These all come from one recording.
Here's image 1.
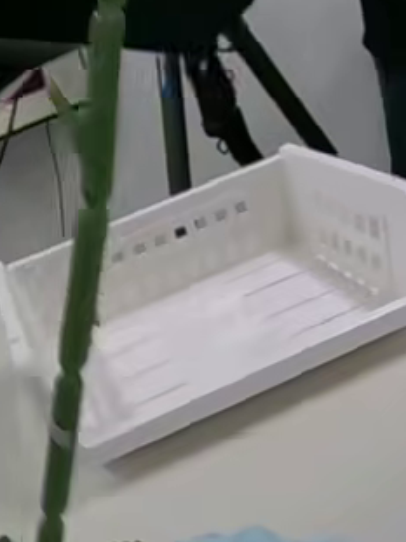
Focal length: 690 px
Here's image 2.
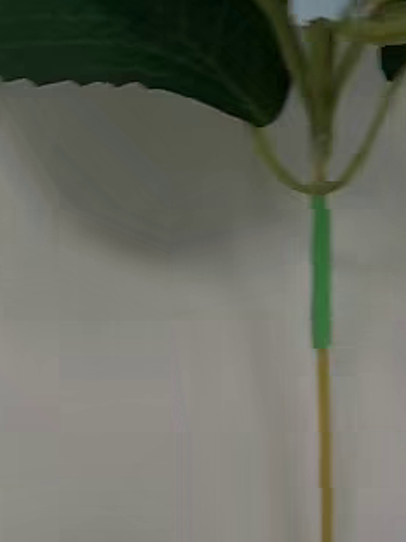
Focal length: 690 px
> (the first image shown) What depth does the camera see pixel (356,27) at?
roughly 2.25 metres
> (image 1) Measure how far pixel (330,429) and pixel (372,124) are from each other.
roughly 2.03 metres
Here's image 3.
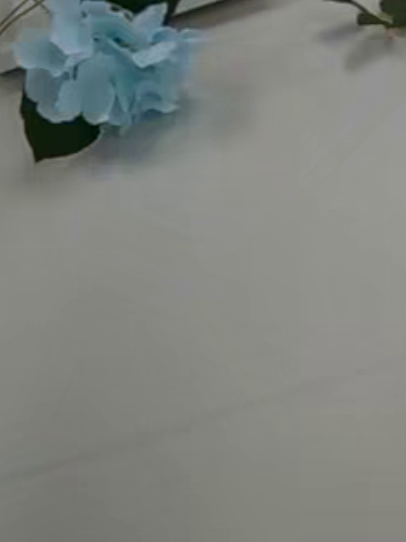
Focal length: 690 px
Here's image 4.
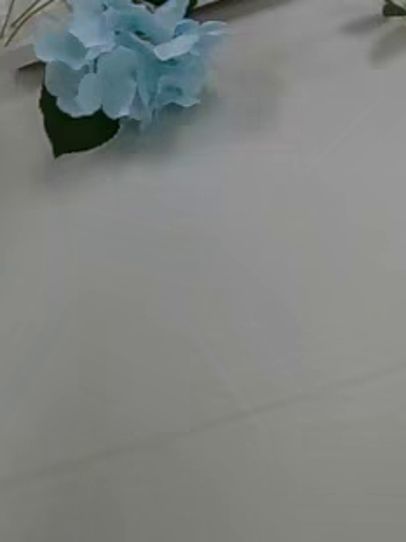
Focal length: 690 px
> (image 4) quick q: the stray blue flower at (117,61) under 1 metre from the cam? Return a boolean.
true
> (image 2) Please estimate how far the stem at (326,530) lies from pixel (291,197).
roughly 0.08 metres
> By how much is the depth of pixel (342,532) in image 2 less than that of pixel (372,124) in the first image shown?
2.25 metres
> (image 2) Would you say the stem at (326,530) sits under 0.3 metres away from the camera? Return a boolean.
true
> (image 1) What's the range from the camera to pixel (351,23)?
roughly 2.24 metres
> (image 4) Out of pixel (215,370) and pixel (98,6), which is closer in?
pixel (215,370)
